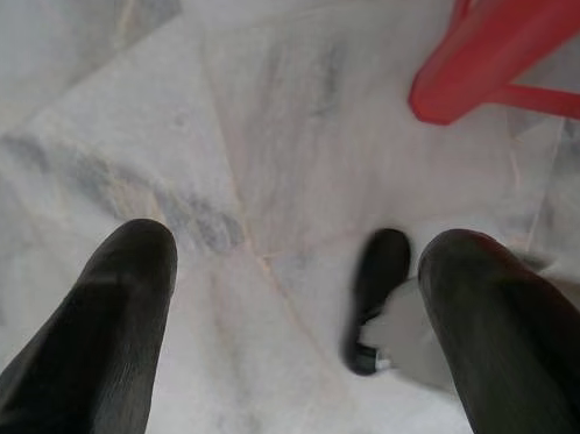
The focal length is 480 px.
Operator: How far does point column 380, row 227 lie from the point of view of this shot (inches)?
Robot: Close to 25.2in.
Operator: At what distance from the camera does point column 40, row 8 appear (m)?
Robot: It's roughly 0.682m from the lens.
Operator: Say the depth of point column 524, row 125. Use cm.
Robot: It's 63.8cm away.
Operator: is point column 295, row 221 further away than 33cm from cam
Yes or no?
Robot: Yes.
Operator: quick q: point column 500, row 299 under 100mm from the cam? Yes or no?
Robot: Yes.
